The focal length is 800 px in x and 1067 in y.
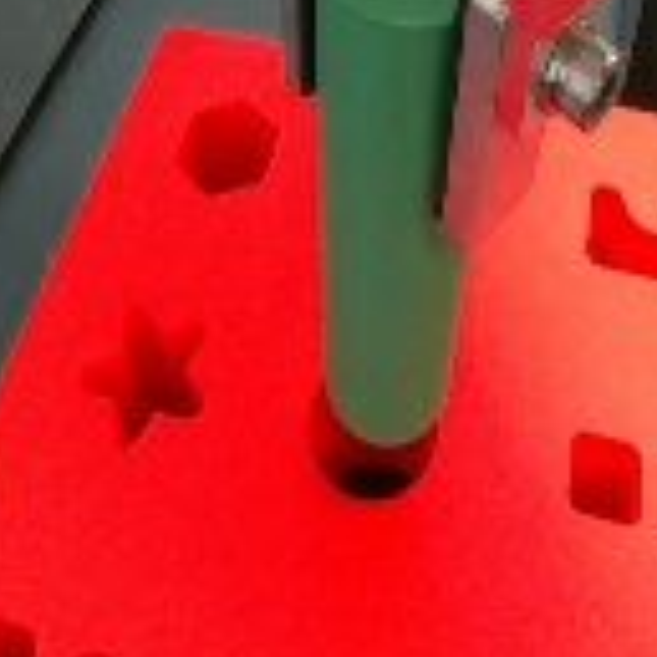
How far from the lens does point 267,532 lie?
20.6 centimetres

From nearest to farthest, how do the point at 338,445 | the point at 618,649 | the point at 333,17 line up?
1. the point at 333,17
2. the point at 618,649
3. the point at 338,445

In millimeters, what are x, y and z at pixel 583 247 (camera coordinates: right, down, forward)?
(78, -19, 243)

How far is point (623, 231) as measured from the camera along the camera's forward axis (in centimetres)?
25.3

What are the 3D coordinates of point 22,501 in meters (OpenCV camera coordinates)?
(-0.080, 0.034, 0.214)

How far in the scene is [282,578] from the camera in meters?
0.200

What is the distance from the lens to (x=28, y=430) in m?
0.223

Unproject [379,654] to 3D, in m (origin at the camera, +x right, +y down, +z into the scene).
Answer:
(0.012, 0.058, 0.191)

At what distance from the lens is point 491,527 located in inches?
8.01

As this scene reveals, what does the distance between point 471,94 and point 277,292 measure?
13.2 centimetres

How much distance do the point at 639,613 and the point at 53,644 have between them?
0.141 m

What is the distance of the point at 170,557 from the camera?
0.205m

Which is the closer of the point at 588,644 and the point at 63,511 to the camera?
the point at 588,644

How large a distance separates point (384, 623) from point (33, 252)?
198mm

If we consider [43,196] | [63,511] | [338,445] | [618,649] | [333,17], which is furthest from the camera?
[43,196]

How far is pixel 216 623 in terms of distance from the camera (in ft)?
0.644

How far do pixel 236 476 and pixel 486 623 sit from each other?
0.070 meters

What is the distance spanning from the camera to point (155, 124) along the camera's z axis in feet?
0.903

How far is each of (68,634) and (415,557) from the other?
8.6 centimetres

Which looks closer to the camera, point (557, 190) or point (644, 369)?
point (644, 369)

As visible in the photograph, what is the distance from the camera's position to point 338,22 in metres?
0.121

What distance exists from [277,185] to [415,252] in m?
0.120
